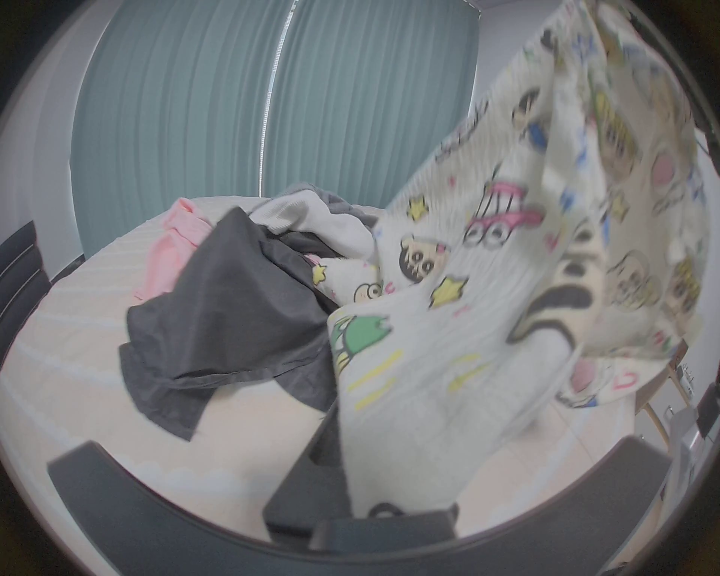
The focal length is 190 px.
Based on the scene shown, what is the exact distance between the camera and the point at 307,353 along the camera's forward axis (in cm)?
15.7

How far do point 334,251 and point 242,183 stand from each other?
49.48 inches

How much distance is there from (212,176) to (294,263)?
1.367m

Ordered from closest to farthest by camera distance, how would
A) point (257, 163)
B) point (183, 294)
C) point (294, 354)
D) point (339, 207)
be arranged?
point (183, 294), point (294, 354), point (339, 207), point (257, 163)

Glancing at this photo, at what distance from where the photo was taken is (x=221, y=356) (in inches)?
4.13

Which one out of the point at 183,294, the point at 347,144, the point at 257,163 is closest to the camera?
the point at 183,294

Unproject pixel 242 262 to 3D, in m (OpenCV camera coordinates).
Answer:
(-0.074, -0.016, 0.112)

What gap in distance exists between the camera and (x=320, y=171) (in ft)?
4.059

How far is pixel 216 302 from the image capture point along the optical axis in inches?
3.96

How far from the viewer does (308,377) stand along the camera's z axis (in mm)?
144

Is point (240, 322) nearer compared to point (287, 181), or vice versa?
point (240, 322)

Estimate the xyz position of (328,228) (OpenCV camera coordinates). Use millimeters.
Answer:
(-42, -83, 265)

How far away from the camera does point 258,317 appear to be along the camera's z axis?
124 mm

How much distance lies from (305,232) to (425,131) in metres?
1.738

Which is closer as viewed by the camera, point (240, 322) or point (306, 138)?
point (240, 322)

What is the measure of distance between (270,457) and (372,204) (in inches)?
64.45

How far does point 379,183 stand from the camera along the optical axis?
1.440 m

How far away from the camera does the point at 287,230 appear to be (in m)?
0.258

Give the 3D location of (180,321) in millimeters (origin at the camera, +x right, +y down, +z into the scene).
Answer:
(-106, 20, 90)

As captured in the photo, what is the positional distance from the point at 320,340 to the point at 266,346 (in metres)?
0.050

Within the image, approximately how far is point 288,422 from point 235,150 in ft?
4.860

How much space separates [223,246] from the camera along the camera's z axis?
10.4cm
